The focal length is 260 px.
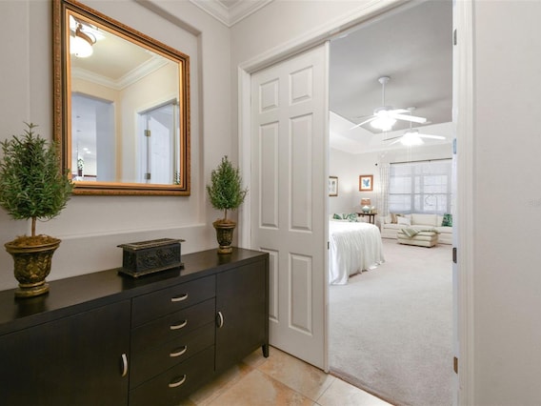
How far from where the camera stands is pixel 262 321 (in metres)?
2.02

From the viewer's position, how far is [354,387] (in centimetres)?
178

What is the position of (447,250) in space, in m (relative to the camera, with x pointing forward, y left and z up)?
(6.53, -4.29, -1.15)

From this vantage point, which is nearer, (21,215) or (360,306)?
(21,215)

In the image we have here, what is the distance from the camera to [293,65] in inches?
81.9

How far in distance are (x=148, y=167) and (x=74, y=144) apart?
462 mm

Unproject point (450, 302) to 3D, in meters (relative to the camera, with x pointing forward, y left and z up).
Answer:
(3.31, -2.22, -1.23)

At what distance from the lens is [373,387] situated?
1791mm

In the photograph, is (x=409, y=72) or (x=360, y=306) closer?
(x=360, y=306)

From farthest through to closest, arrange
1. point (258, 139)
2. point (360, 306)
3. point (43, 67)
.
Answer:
1. point (360, 306)
2. point (258, 139)
3. point (43, 67)

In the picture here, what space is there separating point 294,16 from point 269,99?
624mm

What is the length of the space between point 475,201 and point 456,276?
389 millimetres

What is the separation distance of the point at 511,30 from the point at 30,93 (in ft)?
7.83

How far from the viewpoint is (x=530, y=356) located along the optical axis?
1172 millimetres

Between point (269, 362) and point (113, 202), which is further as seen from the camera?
point (269, 362)

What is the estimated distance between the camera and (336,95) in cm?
474

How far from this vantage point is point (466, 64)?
51.0 inches

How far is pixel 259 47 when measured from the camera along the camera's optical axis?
87.3 inches

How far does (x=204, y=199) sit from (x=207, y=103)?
2.74ft

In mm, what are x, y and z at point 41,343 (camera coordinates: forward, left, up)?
(949, 883, -540)

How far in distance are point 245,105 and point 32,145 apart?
63.1 inches

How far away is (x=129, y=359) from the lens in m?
1.21

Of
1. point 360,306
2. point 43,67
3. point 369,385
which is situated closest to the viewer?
point 43,67
